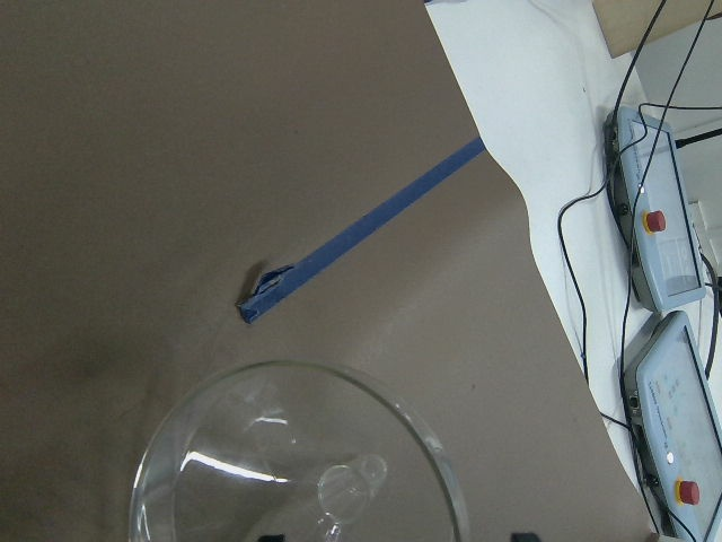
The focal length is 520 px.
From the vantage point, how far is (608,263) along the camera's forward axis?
2.321 feet

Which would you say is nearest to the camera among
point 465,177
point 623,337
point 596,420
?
point 465,177

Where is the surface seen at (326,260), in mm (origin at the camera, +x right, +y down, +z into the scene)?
(-17, -6, 258)

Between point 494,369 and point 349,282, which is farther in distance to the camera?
point 494,369

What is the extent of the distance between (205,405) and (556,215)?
535mm

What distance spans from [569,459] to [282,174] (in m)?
0.29

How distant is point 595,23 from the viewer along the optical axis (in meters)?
0.80

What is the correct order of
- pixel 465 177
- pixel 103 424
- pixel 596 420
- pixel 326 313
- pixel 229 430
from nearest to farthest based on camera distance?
1. pixel 103 424
2. pixel 229 430
3. pixel 326 313
4. pixel 465 177
5. pixel 596 420

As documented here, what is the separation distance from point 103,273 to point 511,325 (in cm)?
25.6

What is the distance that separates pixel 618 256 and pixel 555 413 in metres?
0.44

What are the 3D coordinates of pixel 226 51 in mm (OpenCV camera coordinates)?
(-62, -102, 240)

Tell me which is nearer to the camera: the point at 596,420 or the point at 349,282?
the point at 349,282

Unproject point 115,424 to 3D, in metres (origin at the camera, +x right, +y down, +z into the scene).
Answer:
(-0.087, 0.054, 0.186)

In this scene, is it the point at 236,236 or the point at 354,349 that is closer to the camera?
the point at 236,236

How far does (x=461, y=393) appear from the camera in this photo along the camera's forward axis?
0.31 m

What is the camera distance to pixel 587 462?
1.276 ft

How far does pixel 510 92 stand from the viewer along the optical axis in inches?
23.91

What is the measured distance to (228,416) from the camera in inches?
8.39

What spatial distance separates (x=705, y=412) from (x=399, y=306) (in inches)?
29.06

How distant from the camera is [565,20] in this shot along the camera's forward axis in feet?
2.41

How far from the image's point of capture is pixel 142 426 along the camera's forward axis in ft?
0.63

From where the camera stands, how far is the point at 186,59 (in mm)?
227

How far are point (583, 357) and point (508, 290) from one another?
1.086 feet
